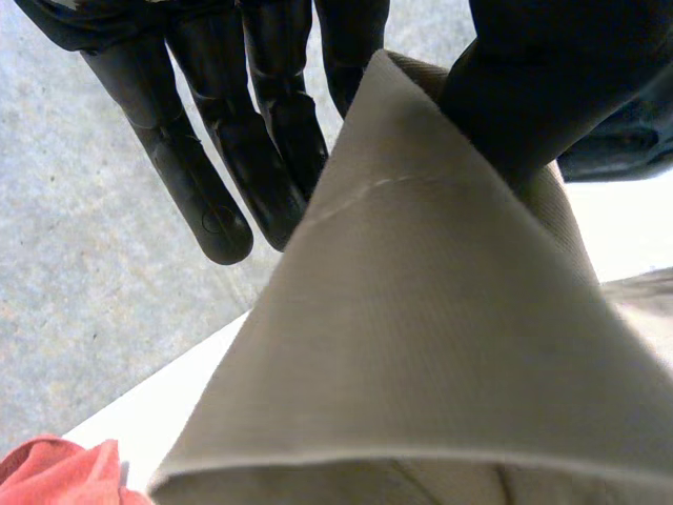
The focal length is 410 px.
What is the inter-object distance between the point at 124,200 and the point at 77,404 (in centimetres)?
30.6

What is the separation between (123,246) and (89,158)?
13.3cm

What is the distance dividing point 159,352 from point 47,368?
14.6 cm

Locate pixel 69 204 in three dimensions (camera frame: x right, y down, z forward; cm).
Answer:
(-37.5, -7.2, 57.4)

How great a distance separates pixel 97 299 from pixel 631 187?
725 mm

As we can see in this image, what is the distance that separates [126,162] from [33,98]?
0.438ft

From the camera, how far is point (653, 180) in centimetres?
48.1

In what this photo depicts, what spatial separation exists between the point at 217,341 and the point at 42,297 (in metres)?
0.246

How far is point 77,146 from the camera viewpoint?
0.573m

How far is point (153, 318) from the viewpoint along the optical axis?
2.097ft

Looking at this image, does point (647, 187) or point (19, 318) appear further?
point (19, 318)

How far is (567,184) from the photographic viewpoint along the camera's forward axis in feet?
1.899

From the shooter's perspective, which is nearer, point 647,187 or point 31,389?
point 647,187

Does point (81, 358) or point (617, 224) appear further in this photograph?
point (81, 358)

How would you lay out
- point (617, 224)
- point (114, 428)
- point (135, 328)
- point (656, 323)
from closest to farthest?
point (656, 323) < point (617, 224) < point (114, 428) < point (135, 328)

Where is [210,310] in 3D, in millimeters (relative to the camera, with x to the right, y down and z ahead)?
(-210, 91, 682)

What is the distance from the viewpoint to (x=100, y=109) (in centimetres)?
58.4

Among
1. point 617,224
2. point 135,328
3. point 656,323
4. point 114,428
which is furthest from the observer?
point 135,328

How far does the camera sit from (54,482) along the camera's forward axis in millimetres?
366

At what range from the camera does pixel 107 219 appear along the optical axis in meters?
0.598

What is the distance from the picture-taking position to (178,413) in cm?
48.7

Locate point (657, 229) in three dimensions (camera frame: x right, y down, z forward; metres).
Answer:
(0.307, -0.025, 0.392)

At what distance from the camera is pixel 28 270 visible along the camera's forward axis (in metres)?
0.556
